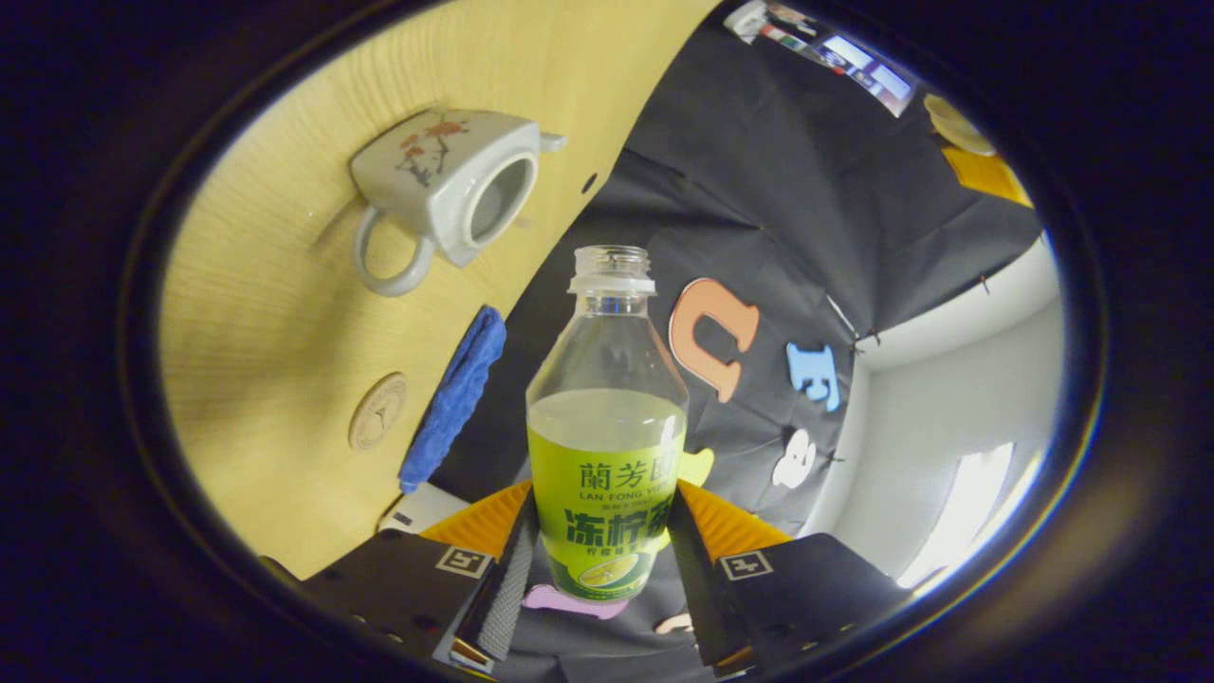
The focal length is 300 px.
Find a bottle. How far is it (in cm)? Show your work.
Position in the image: (604, 392)
Opposite edges: (527, 423), (686, 423)
Span in pixels = 686 - 527 = 159 px
True span ≈ 5.3 cm
Depth = focal length * true span / span in pixels = 300 * 5.3 / 159 = 10.0 cm
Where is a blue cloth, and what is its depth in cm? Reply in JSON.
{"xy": [457, 395], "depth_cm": 47.0}
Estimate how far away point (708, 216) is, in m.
0.875
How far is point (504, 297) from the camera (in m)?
0.544
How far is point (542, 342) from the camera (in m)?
0.650
